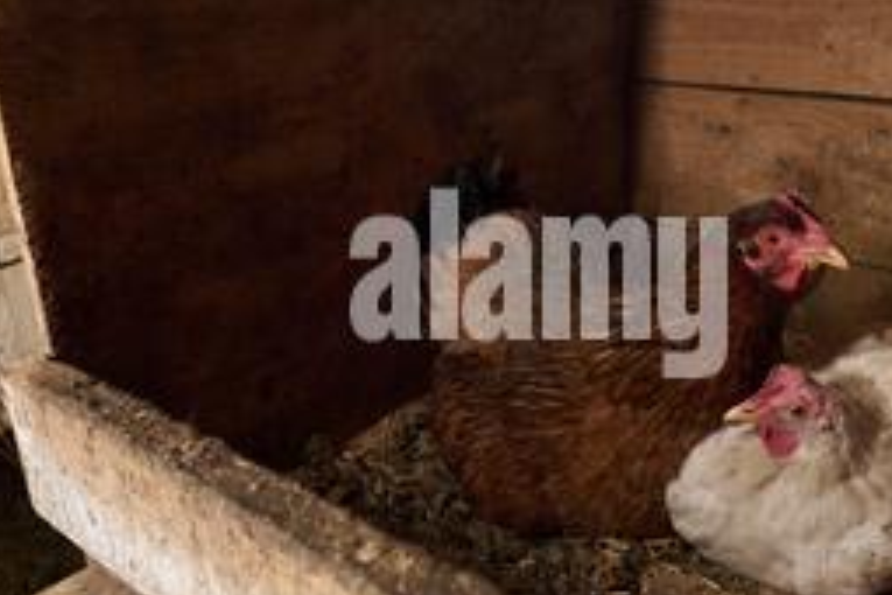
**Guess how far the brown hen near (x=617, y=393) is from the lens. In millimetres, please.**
roughly 884 millimetres

